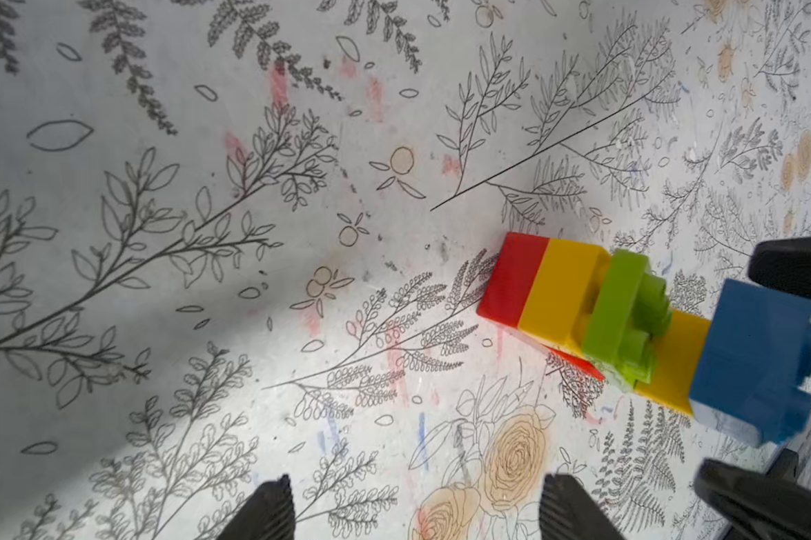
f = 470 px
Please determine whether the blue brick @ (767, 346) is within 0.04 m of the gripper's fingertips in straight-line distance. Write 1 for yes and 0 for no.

0

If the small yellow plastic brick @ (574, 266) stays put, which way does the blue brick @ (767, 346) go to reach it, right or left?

Left.

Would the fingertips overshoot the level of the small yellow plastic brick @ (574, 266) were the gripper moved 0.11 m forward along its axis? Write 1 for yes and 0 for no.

1

